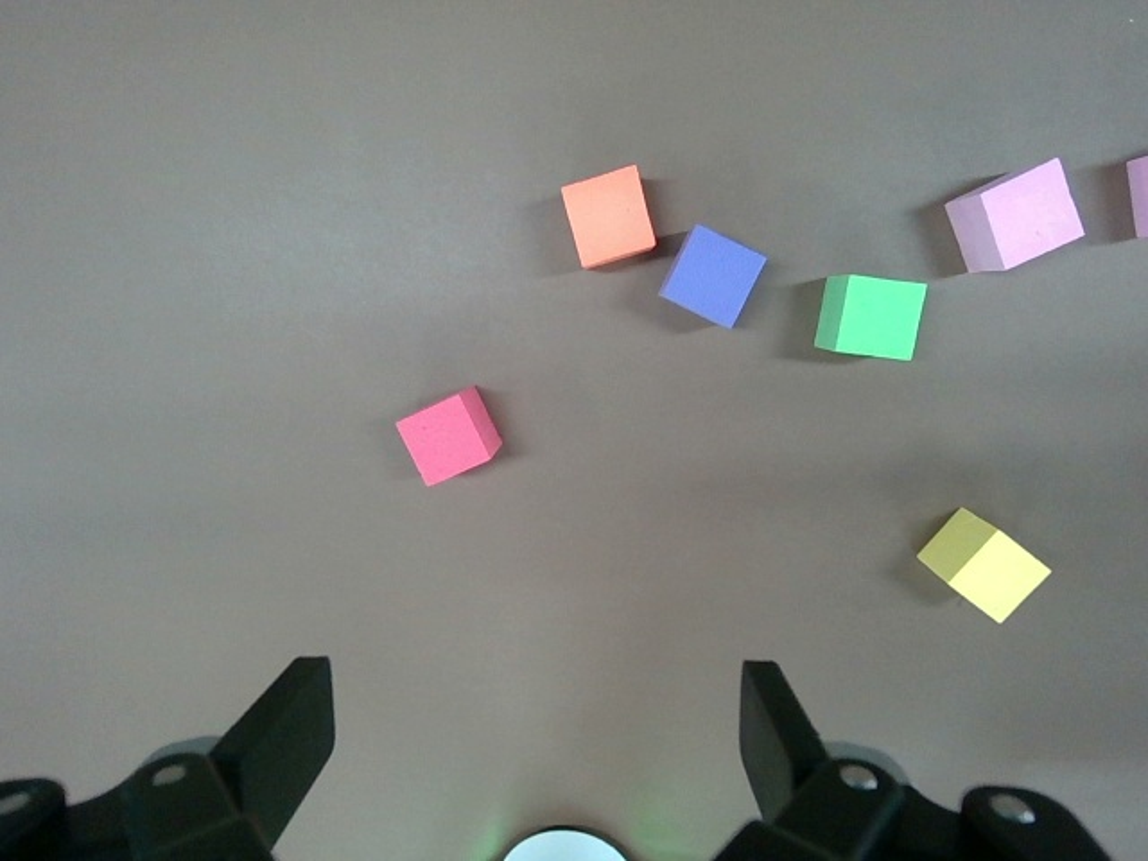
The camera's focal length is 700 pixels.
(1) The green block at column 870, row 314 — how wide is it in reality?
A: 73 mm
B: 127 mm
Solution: A
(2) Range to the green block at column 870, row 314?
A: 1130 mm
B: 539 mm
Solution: B
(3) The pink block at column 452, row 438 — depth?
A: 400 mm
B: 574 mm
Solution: B
